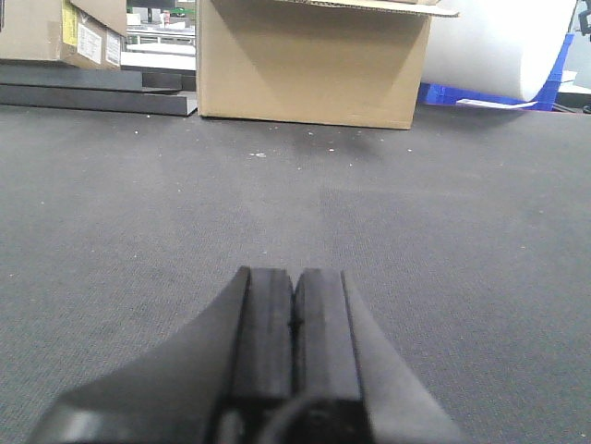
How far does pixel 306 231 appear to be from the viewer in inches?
19.27

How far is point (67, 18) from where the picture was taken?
2.840ft

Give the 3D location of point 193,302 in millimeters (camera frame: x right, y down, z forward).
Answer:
(-73, 79, 357)

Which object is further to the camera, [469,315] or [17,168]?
[17,168]

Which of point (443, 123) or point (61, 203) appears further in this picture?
point (443, 123)

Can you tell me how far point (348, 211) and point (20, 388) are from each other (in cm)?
37.4

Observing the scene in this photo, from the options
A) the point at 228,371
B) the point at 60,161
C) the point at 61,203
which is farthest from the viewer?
the point at 60,161

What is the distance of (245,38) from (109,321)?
673 millimetres

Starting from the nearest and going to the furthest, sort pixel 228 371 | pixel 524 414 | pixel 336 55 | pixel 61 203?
pixel 228 371 → pixel 524 414 → pixel 61 203 → pixel 336 55

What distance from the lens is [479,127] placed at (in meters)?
1.035

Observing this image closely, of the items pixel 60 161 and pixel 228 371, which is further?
pixel 60 161

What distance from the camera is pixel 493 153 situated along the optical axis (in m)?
0.841

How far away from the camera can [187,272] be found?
39.6cm

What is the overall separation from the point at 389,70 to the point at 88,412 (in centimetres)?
94.5

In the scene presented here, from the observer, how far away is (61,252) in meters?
0.412

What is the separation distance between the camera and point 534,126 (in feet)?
3.557

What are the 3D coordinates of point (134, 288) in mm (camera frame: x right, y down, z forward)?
(-123, 71, 369)

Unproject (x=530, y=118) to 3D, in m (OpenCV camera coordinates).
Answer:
(0.618, -0.207, 1.173)

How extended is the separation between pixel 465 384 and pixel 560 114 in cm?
120.2

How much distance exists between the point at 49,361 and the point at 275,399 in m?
0.268

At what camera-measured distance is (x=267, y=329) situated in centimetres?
9.2

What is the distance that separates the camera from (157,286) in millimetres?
372

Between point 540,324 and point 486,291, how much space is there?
0.050 metres
